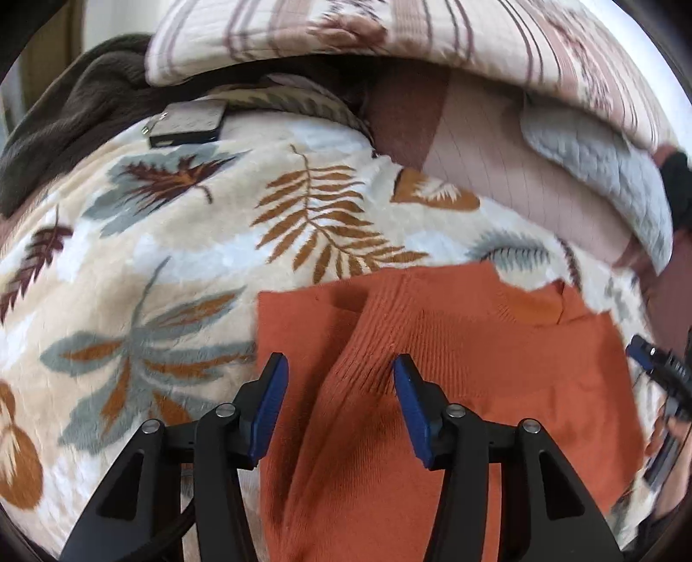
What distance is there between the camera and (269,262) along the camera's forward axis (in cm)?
18.8

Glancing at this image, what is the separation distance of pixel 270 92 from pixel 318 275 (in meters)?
0.266

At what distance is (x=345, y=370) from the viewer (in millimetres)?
130

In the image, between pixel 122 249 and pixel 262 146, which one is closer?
pixel 122 249

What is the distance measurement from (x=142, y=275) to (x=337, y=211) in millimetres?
171

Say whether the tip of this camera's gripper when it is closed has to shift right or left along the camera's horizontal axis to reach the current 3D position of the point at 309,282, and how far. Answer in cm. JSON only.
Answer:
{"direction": "left", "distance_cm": 2.2}

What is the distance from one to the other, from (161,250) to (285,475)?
0.176 m

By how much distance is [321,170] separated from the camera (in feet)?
0.842

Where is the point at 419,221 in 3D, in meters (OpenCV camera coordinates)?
(0.081, -0.072, 0.263)

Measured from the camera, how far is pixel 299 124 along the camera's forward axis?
28.1 centimetres

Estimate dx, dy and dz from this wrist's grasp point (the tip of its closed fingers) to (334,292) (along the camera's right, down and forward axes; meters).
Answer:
(-0.004, -0.034, 0.041)

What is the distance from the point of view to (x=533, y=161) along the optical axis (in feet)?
1.018

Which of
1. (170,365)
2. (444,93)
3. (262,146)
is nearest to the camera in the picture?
(170,365)

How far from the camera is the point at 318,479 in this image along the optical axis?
0.107 meters

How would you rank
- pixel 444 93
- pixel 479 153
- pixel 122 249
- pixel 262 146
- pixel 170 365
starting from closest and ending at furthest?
pixel 170 365 → pixel 122 249 → pixel 262 146 → pixel 444 93 → pixel 479 153

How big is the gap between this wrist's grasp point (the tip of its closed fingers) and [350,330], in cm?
2.6

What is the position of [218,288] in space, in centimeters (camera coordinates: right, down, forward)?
(-8.3, -0.1, 16.8)

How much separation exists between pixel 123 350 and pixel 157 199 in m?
0.139

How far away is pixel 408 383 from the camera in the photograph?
9.8 centimetres

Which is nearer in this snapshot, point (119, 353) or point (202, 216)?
point (119, 353)

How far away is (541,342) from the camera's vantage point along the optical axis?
0.189 metres

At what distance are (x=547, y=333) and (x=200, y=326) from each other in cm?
29.5

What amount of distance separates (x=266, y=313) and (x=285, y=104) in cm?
28.5

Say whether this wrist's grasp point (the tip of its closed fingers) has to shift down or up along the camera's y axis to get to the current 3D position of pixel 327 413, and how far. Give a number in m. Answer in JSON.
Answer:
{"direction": "down", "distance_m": 0.026}

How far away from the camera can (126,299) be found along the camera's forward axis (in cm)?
14.5

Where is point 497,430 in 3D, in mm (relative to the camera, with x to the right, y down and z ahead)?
(53, 47, 69)
